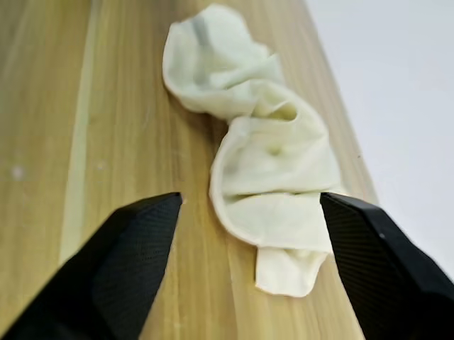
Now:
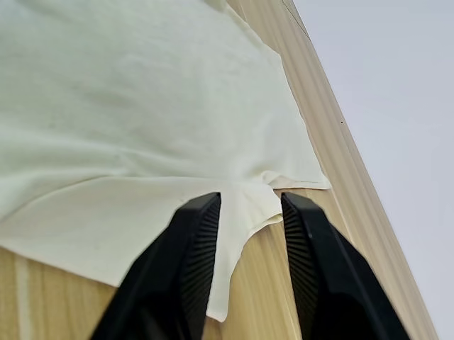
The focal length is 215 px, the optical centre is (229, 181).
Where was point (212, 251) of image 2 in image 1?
on the gripper
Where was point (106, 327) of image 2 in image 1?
on the gripper
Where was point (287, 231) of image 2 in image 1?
on the gripper
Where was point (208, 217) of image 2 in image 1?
on the gripper
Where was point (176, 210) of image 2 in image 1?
on the gripper
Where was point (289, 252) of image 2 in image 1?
on the gripper
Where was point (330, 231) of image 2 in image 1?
on the gripper
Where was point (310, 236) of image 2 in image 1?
on the gripper
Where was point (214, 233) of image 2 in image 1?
on the gripper
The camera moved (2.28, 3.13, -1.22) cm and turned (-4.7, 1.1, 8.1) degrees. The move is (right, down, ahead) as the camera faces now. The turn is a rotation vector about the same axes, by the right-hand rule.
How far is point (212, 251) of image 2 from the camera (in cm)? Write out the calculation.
In image 1: it moves with the camera, so can't triangulate
Depth ≈ 8.1 cm
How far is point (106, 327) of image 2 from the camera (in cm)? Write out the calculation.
In image 1: it moves with the camera, so can't triangulate
Depth ≈ 4.6 cm
